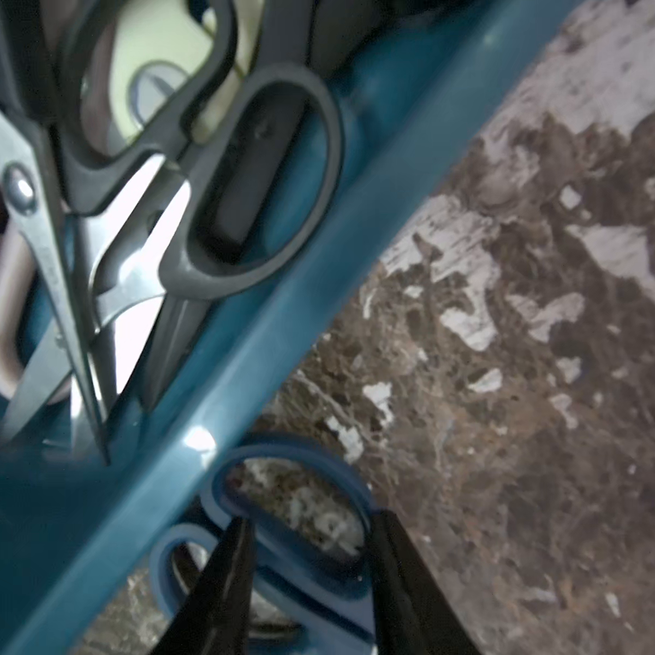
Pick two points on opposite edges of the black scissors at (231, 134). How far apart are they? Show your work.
Physical size ≈ 5.8 cm
Opposite edges: (62, 173), (338, 110)
Size in pixels = √((338 - 62)² + (173 - 110)²) = 283 px
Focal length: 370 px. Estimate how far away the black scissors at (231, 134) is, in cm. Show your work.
Depth = focal length × physical size / size in pixels = 370 × 5.8 / 283 = 7.6 cm
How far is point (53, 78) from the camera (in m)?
0.07
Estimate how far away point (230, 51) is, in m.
0.07
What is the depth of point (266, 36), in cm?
7.6
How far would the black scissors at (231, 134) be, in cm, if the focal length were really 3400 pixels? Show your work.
Depth = focal length × physical size / size in pixels = 3400 × 5.8 / 283 = 69.7 cm
